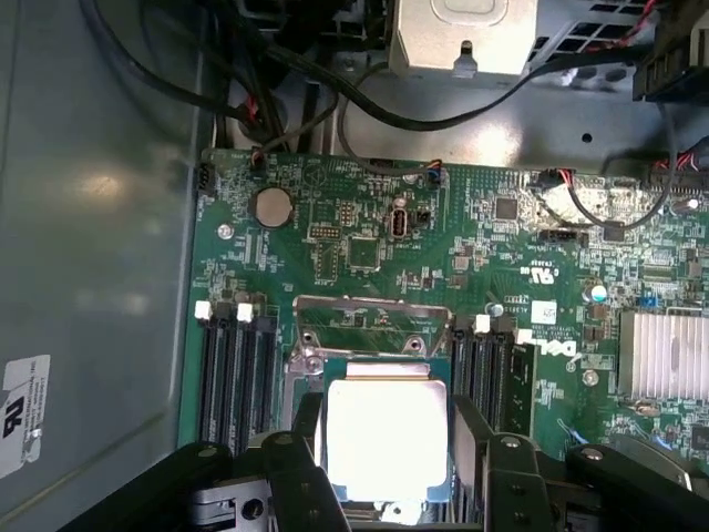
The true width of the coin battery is 0.021 metres.
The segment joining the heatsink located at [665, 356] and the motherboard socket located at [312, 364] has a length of 0.178 metres.
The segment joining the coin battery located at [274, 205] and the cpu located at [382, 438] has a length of 0.132 metres.
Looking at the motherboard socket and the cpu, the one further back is the motherboard socket.
